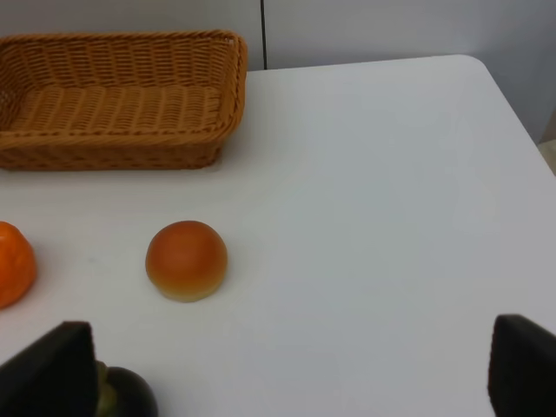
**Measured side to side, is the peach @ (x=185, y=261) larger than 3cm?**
yes

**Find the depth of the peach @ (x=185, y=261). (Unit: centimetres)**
41.2cm

